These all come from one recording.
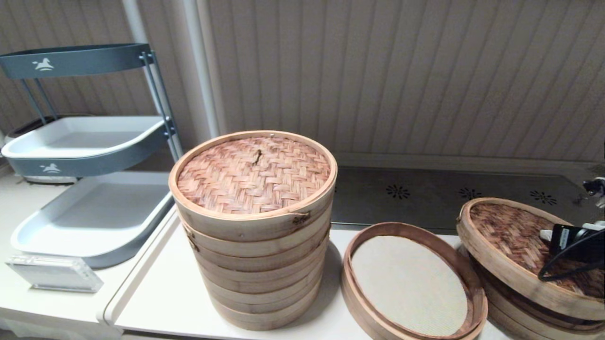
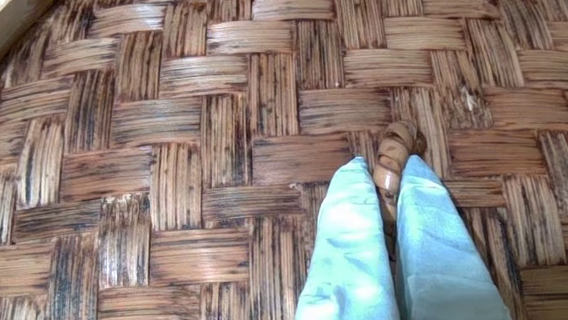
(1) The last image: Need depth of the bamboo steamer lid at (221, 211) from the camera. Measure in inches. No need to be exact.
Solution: 6
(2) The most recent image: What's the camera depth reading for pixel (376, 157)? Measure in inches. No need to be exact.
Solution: 6
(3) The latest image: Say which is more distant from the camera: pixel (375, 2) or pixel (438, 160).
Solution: pixel (375, 2)
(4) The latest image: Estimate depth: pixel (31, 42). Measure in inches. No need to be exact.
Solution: 7
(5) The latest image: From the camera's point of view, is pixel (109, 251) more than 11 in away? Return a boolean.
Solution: False
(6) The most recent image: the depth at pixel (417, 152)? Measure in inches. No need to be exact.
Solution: 6
